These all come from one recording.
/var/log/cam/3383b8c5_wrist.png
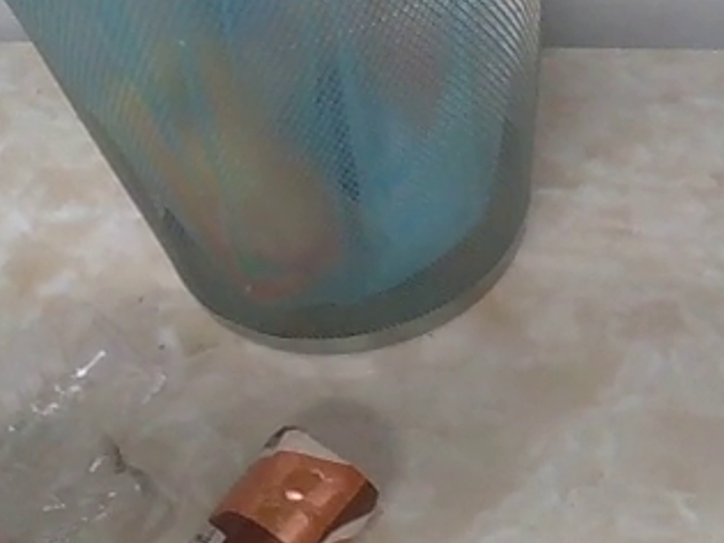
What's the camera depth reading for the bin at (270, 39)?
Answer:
Approx. 312 mm
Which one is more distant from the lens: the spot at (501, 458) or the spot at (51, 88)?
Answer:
The spot at (51, 88)
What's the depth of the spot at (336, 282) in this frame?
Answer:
Approx. 435 mm
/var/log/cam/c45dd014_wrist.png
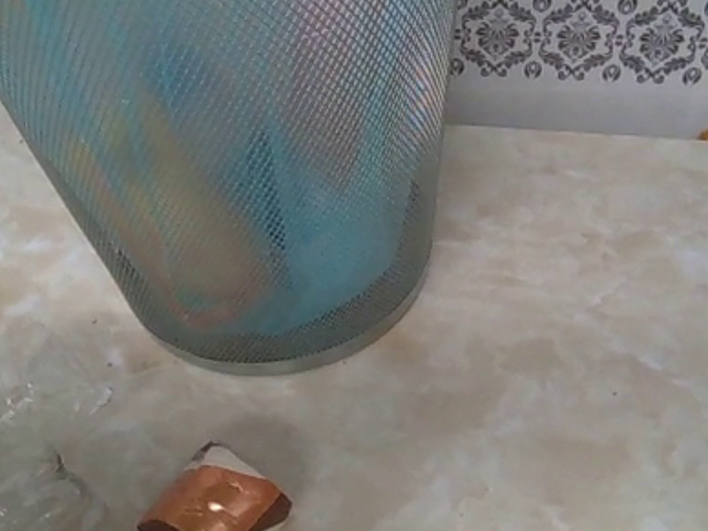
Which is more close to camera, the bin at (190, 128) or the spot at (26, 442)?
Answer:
The bin at (190, 128)
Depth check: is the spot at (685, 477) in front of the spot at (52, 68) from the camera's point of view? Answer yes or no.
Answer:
No
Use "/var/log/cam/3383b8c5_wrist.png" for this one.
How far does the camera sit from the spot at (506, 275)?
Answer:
Approx. 500 mm
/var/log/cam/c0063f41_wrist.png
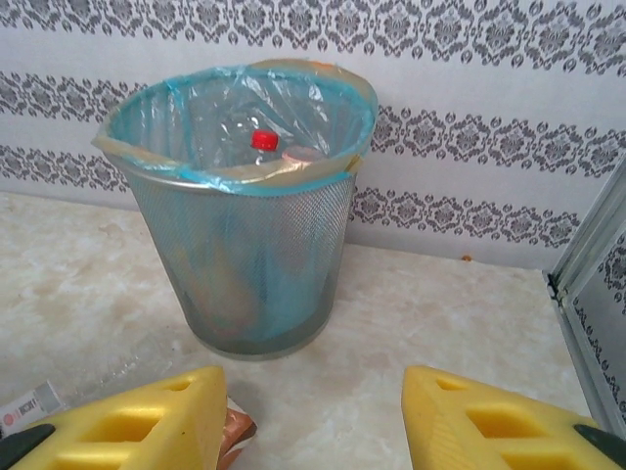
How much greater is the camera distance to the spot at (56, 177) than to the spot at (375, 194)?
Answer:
Approx. 94 mm
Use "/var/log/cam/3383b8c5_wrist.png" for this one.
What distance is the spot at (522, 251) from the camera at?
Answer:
Approx. 509 mm
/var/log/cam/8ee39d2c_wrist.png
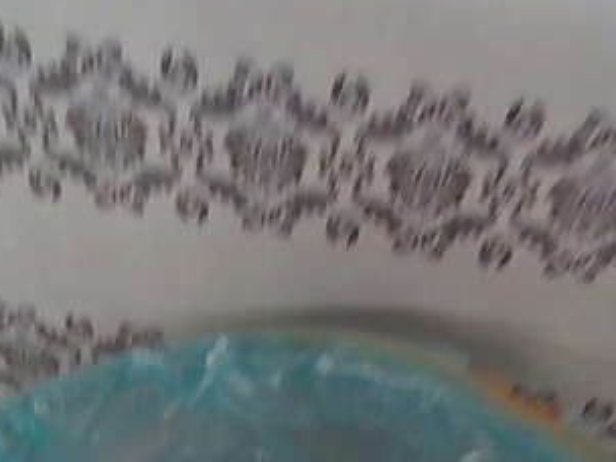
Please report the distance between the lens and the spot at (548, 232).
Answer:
Approx. 289 mm
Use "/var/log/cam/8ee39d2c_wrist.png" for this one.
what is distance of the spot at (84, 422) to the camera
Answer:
Approx. 276 mm
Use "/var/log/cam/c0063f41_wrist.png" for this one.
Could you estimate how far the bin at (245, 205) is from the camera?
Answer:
Approx. 308 mm
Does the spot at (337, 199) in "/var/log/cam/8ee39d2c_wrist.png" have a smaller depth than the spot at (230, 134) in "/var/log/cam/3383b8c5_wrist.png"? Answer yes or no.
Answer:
Yes
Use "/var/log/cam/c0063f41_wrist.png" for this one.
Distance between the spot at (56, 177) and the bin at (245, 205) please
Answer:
Approx. 591 mm
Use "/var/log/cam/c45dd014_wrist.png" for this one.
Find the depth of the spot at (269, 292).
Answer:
Approx. 382 mm
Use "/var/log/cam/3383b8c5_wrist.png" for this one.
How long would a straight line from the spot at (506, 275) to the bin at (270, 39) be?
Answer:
Approx. 233 mm
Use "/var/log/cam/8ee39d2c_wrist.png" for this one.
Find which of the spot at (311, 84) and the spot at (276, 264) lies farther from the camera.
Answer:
The spot at (276, 264)
